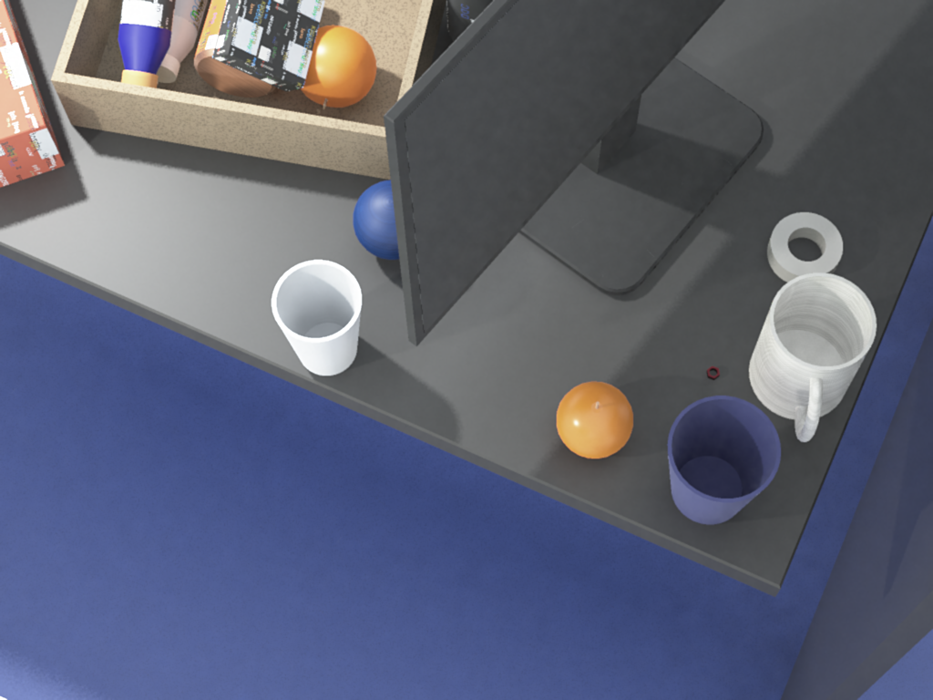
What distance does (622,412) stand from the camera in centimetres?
133.4

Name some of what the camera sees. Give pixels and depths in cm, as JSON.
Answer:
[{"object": "mug", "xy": [815, 336], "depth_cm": 140.6}, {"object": "cup", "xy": [320, 313], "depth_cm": 140.2}]

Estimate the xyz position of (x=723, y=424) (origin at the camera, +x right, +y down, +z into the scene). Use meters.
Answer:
(0.200, 0.058, 1.318)

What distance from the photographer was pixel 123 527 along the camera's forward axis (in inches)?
82.22

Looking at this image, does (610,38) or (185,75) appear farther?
(185,75)

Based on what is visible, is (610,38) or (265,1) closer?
(610,38)

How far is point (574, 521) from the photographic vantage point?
208.4cm

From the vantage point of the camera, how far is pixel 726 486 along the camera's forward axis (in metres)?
1.358

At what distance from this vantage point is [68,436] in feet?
7.004

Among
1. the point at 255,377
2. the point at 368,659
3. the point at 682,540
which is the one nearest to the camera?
the point at 682,540

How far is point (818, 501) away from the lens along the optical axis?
6.859 ft

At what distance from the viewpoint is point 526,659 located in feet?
6.629

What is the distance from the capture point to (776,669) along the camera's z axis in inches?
79.23

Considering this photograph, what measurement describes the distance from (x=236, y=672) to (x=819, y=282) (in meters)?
0.990

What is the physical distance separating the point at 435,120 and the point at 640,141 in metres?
0.469

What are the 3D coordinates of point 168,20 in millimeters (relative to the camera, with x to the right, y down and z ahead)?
(-255, -282, 1447)

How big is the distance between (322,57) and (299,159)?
0.093 m

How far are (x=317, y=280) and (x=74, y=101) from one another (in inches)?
11.26
